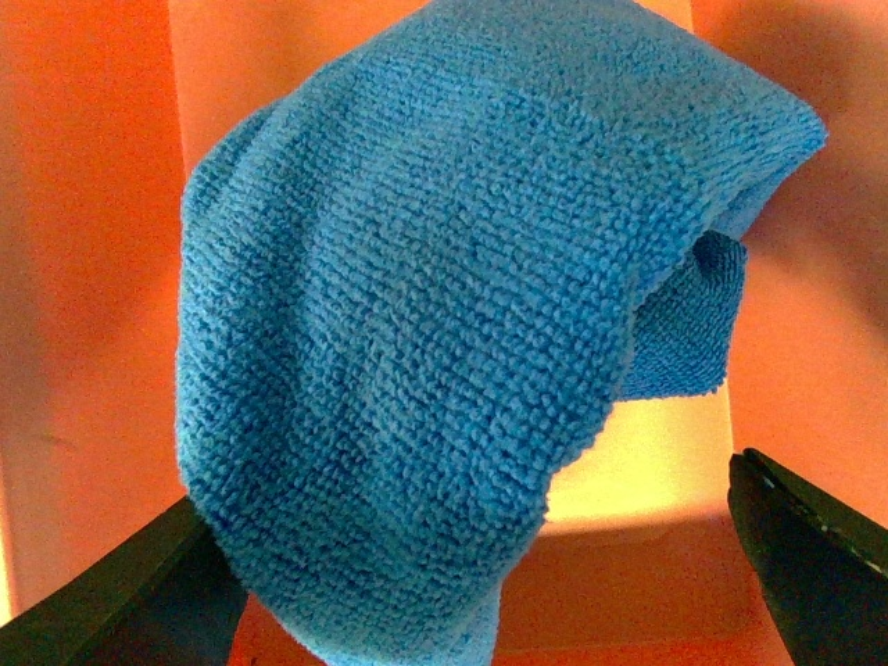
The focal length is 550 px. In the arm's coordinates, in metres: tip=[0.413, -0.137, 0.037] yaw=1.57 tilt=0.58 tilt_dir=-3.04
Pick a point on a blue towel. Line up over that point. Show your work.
Blue towel: at (444, 319)
Going straight down, the gripper lands at: (487, 463)
Offset right in the picture ≈ -0.006 m
Offset up in the picture ≈ 0.023 m
Picture right, in the arm's axes = (cos(yaw), sin(yaw)) = (cos(1.57), sin(1.57)) = (0.001, 1.000)
Picture up, in the arm's axes = (-sin(yaw), cos(yaw)) = (-1.000, 0.001)
Move = offset right × picture right + offset up × picture up = -0.006 × (0.001, 1.000) + 0.023 × (-1.000, 0.001) = (-0.023, -0.006) m
New position = tip + move = (0.413, -0.137) + (-0.023, -0.006) = (0.390, -0.143) m
Distance to move = √((-0.023)² + (-0.006)²) = 0.024 m
Lined up before the move (within 0.02 m)? 0.024 ≥ 0.02, so no
